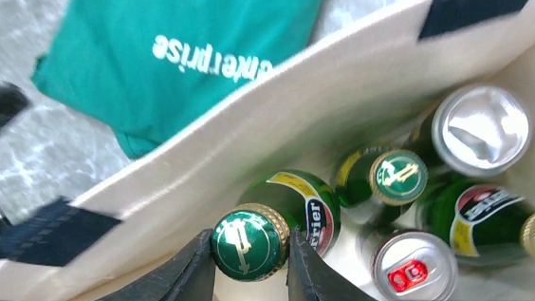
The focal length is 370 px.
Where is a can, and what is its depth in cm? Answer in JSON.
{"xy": [479, 131], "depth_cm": 21.9}
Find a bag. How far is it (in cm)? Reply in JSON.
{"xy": [359, 86], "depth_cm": 19.0}
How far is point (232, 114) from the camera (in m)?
0.143
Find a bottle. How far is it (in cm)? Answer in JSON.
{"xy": [249, 238], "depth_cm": 13.5}
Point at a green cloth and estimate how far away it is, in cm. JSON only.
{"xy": [155, 42], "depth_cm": 35.7}
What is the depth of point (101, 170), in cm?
42.0
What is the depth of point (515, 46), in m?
0.195
